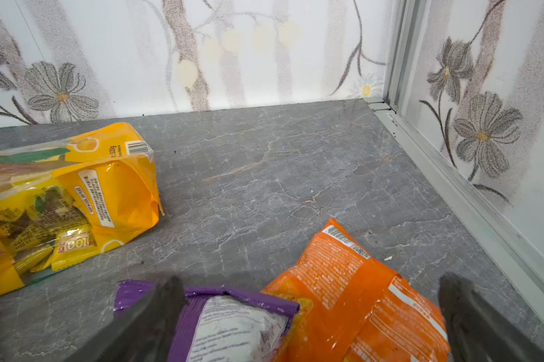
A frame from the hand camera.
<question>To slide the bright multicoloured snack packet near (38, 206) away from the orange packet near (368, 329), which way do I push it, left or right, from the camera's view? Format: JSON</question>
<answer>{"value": "left"}</answer>
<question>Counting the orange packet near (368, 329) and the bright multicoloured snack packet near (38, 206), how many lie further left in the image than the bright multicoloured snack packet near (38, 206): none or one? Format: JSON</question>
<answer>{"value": "none"}</answer>
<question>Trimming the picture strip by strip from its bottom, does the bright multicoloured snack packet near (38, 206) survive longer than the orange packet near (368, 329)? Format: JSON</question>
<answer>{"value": "yes"}</answer>
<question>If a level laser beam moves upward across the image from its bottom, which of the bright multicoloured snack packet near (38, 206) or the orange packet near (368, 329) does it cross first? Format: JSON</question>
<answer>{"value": "the orange packet"}</answer>
